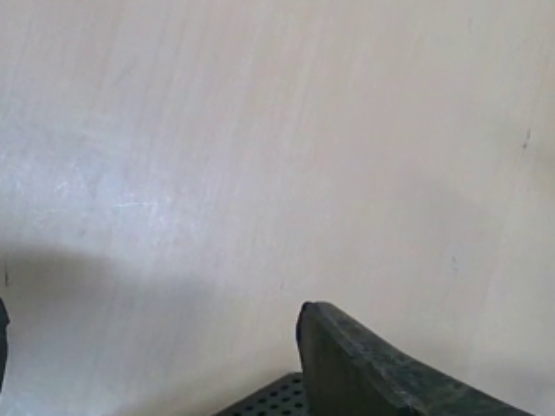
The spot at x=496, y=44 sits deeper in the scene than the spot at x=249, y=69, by 9.1 cm.
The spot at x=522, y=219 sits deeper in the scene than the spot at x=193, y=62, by 13.8 cm.
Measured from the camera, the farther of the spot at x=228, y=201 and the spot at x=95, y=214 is the spot at x=228, y=201.
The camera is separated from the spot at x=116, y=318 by 16.8 cm.
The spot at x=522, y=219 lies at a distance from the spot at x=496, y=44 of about 7.9 cm.
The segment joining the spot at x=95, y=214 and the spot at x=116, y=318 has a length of 2.8 cm.
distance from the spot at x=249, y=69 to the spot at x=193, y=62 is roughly 2.0 cm
